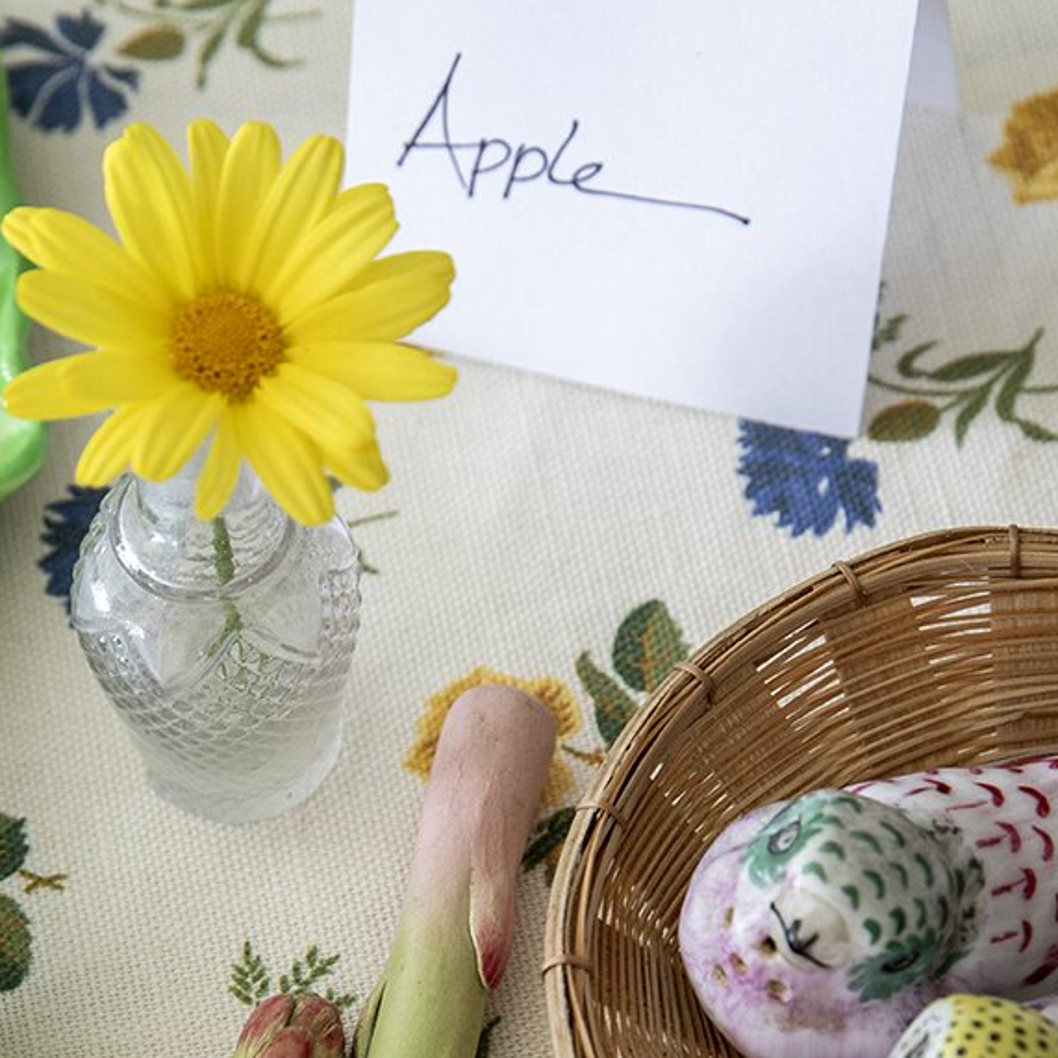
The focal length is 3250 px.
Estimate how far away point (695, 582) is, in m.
0.530
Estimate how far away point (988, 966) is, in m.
0.439
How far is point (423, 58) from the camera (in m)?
0.534
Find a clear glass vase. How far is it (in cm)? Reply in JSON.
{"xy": [217, 640], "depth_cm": 47.5}
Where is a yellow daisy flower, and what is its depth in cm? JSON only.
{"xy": [228, 315], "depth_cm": 42.7}
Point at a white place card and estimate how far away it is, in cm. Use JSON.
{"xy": [640, 115], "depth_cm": 52.4}
